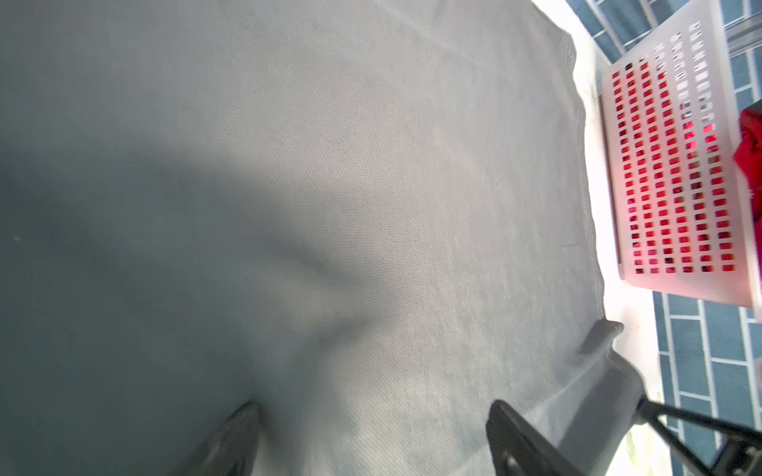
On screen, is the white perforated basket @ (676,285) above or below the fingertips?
above
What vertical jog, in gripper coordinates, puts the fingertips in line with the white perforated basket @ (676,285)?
77 millimeters down
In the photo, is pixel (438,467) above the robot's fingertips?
no
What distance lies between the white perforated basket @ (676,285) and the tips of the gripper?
about 421 millimeters
